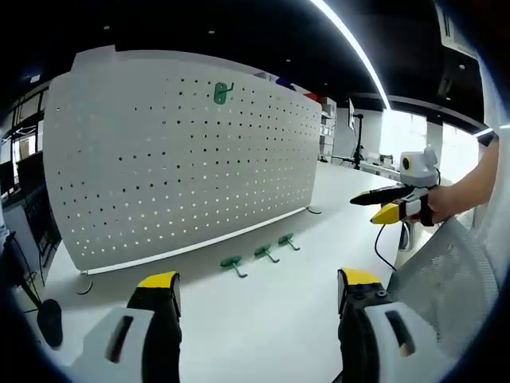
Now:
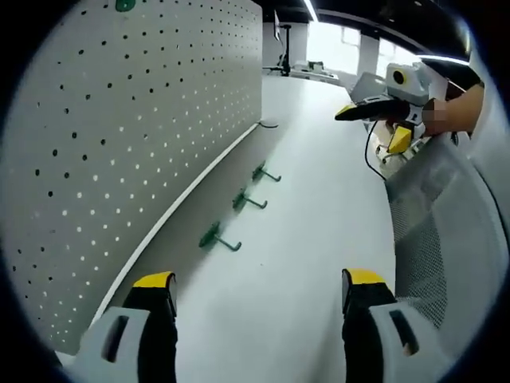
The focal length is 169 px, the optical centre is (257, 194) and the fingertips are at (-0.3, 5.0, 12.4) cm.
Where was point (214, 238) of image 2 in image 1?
[232, 265]
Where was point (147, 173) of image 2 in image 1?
[198, 212]
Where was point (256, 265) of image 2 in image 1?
[253, 293]
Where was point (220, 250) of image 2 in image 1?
[231, 273]
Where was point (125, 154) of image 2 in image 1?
[189, 194]
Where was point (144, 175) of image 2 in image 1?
[196, 212]
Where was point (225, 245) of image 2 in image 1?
[236, 272]
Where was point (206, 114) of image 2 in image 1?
[262, 189]
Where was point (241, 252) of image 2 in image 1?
[245, 281]
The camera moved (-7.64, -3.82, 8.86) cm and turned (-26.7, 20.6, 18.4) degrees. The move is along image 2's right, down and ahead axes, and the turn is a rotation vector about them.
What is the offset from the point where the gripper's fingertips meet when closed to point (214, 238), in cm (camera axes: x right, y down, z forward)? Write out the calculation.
Same point in image 1: (232, 265)
Lens distortion: too large to triangulate
Estimated depth: about 21.5 cm
Right of the camera: about -5.7 cm
Down from the camera: about 5.8 cm
Offset = (right, down, depth) - fingertips = (-5.7, 5.8, 21.5) - (-0.3, 5.0, 12.4) = (-5.4, 0.8, 9.1) cm
Between the fingers? no
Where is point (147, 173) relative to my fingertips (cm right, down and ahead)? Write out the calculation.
Same point in image 1: (198, 212)
Lens distortion: too large to triangulate
Estimated depth: about 17.9 cm
Right of the camera: about -13.9 cm
Down from the camera: about -2.7 cm
Offset = (right, down, depth) - fingertips = (-13.9, -2.7, 17.9) - (-0.3, 5.0, 12.4) = (-13.6, -7.7, 5.5) cm
Between the fingers? no
